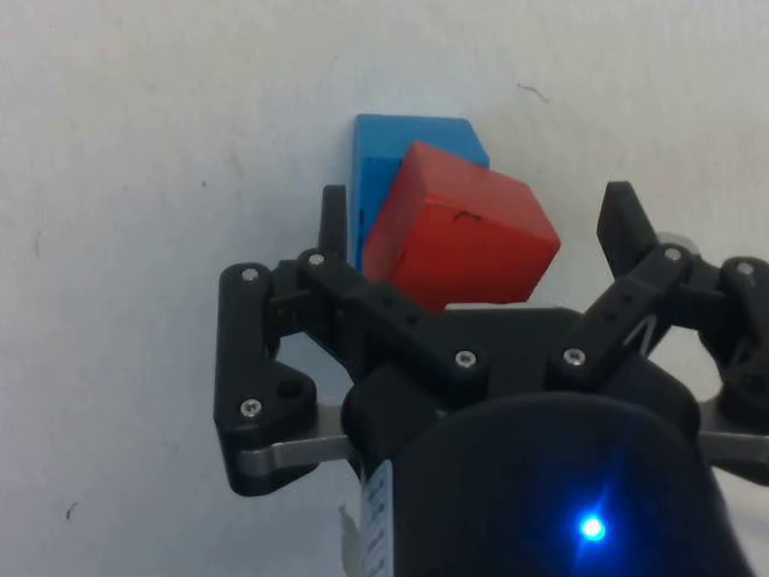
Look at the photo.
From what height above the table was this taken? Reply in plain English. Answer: The camera is at 30.6 cm.
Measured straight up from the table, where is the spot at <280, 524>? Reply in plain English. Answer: It's 0.0 cm up.
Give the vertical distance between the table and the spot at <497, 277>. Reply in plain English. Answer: It's 11.1 cm up.
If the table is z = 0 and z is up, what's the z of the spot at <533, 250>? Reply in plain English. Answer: It's 11.3 cm up.
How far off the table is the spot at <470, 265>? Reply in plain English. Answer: Its height is 11.0 cm.
